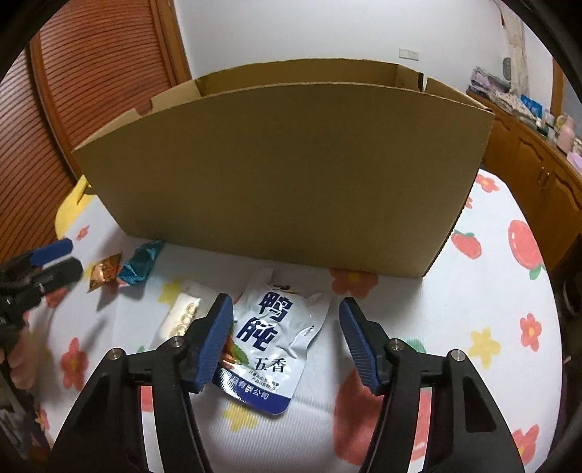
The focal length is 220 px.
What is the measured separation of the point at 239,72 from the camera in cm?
24.9

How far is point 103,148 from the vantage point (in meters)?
0.11

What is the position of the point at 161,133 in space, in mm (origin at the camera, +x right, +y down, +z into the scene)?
(-65, -56, 95)

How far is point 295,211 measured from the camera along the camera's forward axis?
0.12 metres

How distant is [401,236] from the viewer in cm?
11.4

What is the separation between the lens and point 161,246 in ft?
0.64

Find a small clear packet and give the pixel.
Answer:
(185,313)

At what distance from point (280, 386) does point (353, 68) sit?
1.074 ft

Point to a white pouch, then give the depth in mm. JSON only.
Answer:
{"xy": [276, 338], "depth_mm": 115}

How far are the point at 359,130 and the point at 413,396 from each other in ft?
0.31

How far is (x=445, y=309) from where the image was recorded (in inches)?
4.75

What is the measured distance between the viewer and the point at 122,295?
161 millimetres

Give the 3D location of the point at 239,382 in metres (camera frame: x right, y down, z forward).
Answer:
(-0.024, 0.076, 0.101)

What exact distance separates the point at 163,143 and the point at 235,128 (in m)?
0.05

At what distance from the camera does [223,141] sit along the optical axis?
9.4 centimetres

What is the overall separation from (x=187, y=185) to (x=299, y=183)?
0.07 metres

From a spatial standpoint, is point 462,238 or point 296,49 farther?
point 296,49

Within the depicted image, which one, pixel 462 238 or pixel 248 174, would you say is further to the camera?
pixel 462 238

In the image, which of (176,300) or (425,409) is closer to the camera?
(425,409)
